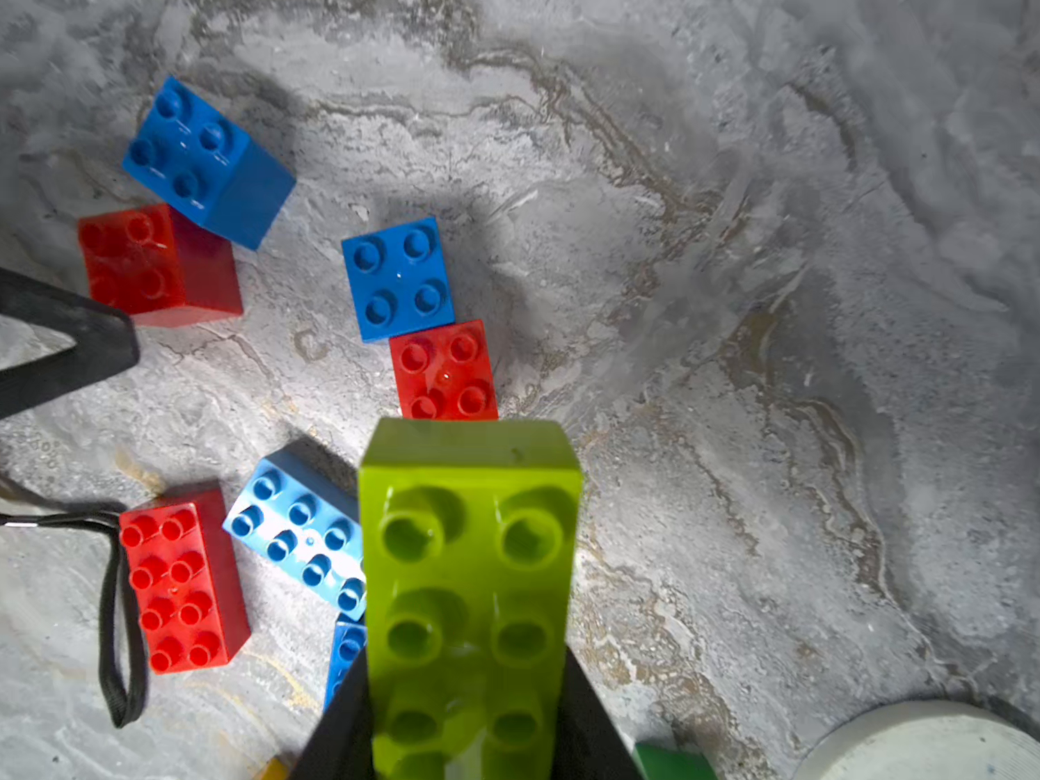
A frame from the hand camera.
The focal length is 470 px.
Query: To drag the lego at (201, 163) away from the centre of the photo, which way should it be pulled, right or left?
Result: Left.
Query: If this photo were printed mirror-reversed across a two-page spread, which page would the lego at (201, 163) be on, left or right?
Result: Right.
